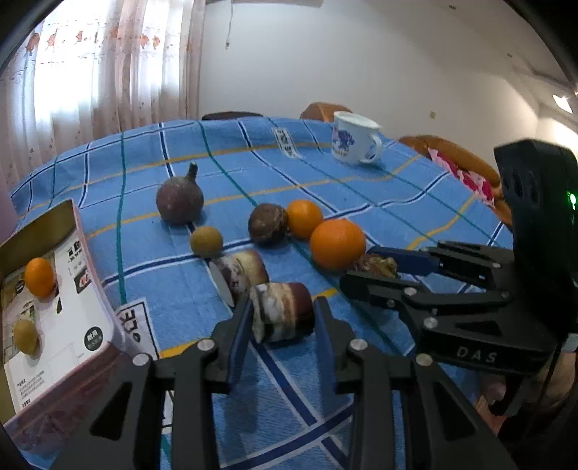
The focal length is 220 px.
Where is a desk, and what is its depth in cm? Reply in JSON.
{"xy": [361, 188], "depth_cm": 32.0}
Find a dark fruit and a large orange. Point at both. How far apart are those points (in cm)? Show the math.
Dark fruit: at (268, 222), depth ≈ 18.6 cm
Large orange: at (338, 244), depth ≈ 16.2 cm
Difference in the image plane ≈ 5.7 cm
Depth difference = 18.6 - 16.2 = 2.4 cm
Distance = √(difference in the image plane² + depth difference²) = √(5.7² + 2.4²) = 6.2 cm
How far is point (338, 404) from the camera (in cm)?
9.8
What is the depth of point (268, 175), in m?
0.311
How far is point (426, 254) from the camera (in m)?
0.137
